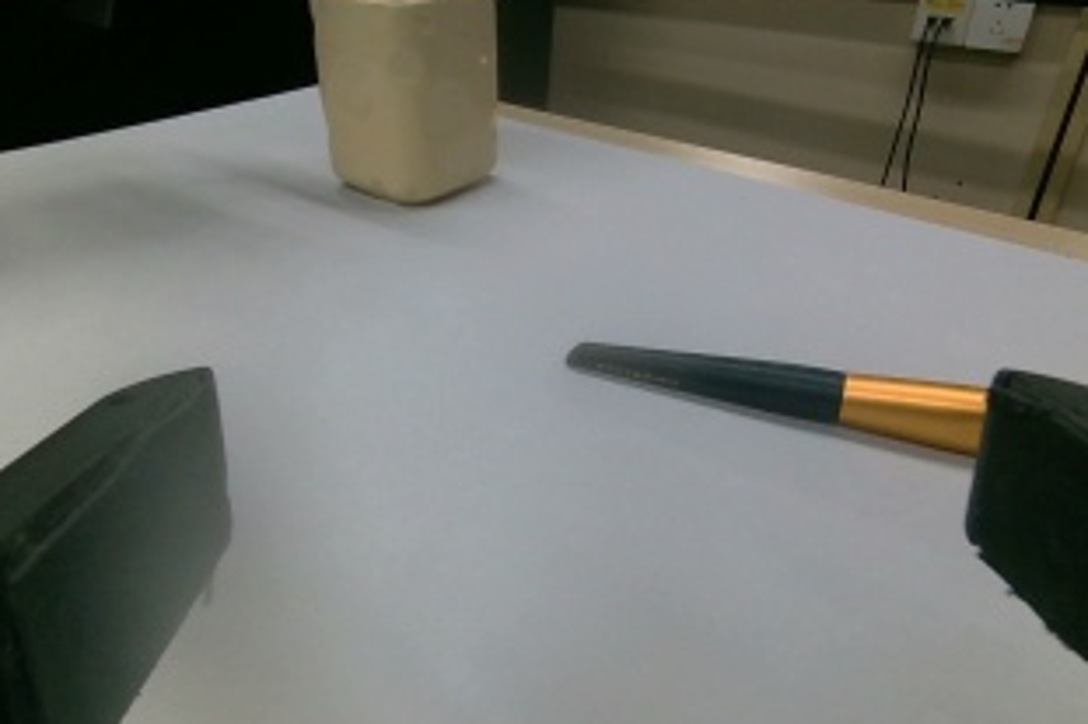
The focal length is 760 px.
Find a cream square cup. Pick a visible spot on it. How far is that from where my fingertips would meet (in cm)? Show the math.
Where the fingertips would meet: pixel (585, 385), depth ≈ 11.2 cm
Cream square cup: pixel (407, 36), depth ≈ 37.9 cm
Forward = object depth - fingertip depth = 37.9 - 11.2 = 26.7 cm
Right of the fingertips ≈ -6.8 cm
Down from the fingertips ≈ -15.9 cm
Straight-line distance = √(forward² + right² + down²) = √(26.7² + (-6.8)² + (-15.9)²) = 31.8 cm
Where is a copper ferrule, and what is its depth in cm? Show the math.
Position in the image: (918, 410)
Opposite edges: (910, 437), (916, 381)
Span in the image = √((916 - 910)² + (437 - 381)²) = 56 px
Physical span ≈ 1.8 cm
Distance = focal length · physical span / span in the image = 760 · 1.8 / 56 = 24.4 cm
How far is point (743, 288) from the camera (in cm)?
34.4
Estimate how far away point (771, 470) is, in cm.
23.8
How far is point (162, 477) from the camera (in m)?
0.074
